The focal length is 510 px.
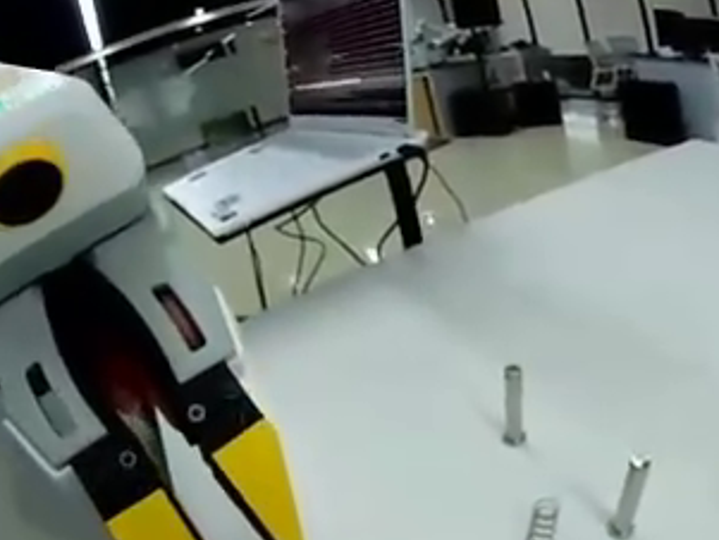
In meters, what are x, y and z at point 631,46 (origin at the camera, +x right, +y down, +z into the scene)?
(3.029, -2.533, 4.573)

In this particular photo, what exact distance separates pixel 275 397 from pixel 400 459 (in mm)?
142

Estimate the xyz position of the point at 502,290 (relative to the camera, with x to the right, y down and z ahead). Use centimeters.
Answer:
(14.9, 1.7, 51.4)

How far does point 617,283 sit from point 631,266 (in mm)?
46

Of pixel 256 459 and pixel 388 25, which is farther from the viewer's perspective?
pixel 388 25

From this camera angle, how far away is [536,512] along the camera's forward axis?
10.32 inches

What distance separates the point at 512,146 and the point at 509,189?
131.3cm

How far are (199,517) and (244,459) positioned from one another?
22.4 centimetres

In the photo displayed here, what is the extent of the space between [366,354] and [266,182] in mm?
236

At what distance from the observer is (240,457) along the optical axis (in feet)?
0.44

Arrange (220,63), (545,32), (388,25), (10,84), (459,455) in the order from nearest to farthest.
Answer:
(10,84)
(459,455)
(388,25)
(545,32)
(220,63)

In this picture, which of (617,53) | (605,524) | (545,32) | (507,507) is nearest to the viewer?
(605,524)

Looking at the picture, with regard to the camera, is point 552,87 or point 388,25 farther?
point 552,87

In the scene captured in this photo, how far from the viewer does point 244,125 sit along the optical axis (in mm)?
5627

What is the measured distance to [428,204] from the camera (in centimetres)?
324.1

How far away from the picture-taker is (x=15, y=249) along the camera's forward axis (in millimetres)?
121

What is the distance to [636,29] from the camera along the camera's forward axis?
4488 millimetres

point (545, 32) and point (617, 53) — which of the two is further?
point (545, 32)

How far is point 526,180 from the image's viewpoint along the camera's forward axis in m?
3.30

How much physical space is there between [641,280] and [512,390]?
0.903 feet

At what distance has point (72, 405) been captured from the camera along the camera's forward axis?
129 mm

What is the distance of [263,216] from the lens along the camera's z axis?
1.599 ft

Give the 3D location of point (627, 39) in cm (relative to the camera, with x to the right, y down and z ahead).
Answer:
(299.3, -261.9, 458.7)
